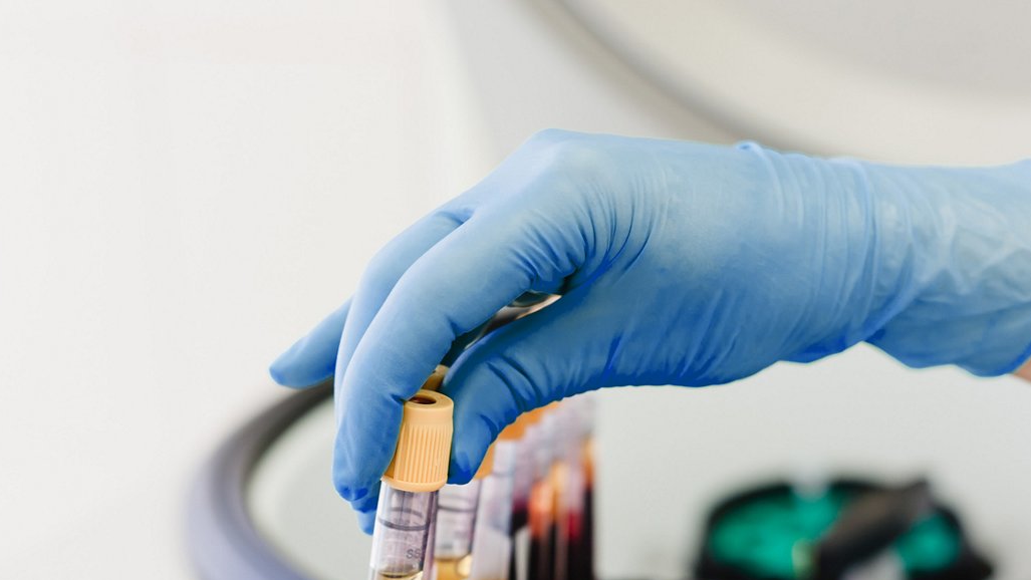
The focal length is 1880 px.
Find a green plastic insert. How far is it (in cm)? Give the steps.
Pixel: (805, 524)
Endpoints: (710, 535), (959, 540)
Apparent size = √((959 - 710)² + (540 - 535)²) = 249 px
Actual size ≈ 10.8 cm
Depth = focal length × actual size / apparent size = 1880 × 10.8 / 249 = 81.5 cm
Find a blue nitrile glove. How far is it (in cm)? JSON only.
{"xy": [684, 279], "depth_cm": 51.2}
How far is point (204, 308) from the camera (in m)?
1.120
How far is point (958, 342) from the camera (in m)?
0.551
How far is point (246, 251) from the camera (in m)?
1.083
